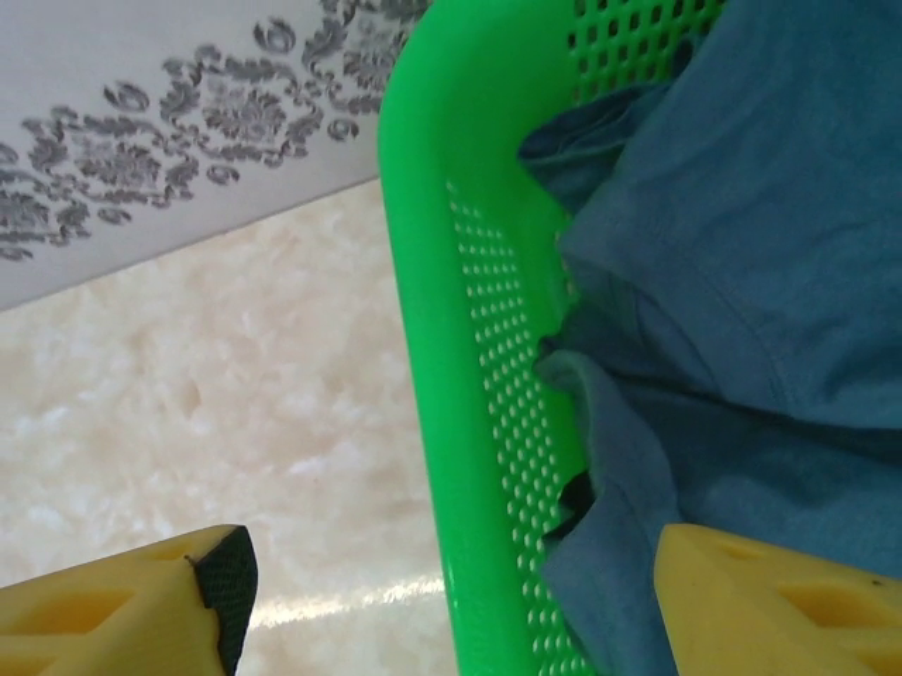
To get the tool pointing straight at the green basket at [486, 69], which way do I go and by how much? Right 1.2 centimeters, then up 7.5 centimeters.
How far away along the pointing direction is the green basket at [486, 69] from the gripper fingertips? 13.2 centimeters.
